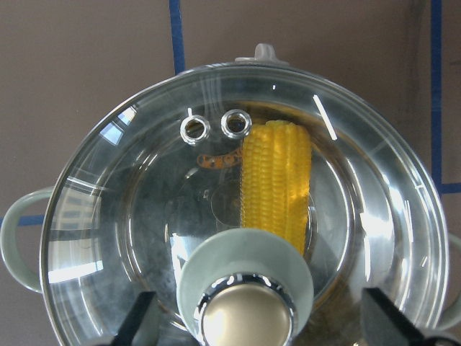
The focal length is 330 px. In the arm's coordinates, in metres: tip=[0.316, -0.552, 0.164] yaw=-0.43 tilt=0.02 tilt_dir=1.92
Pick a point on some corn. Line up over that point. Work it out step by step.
Corn: at (276, 154)
Spot straight below the gripper: (257, 296)
Offset right in the picture: about 0.018 m
Offset up in the picture: about 0.066 m
Picture right, in the arm's axes = (cos(yaw), sin(yaw)) = (cos(-0.43), sin(-0.43)) = (0.909, -0.417)
Picture up, in the arm's axes = (-sin(yaw), cos(yaw)) = (0.417, 0.909)
Move = offset right * picture right + offset up * picture up = 0.018 * (0.909, -0.417) + 0.066 * (0.417, 0.909) = (0.044, 0.052) m
New position = tip + move = (0.316, -0.552) + (0.044, 0.052) = (0.360, -0.500) m
Length of the move = sqrt(0.044^2 + 0.052^2) = 0.068 m
Lined up before moving (within 0.02 m)? 0.068 >= 0.02, so no
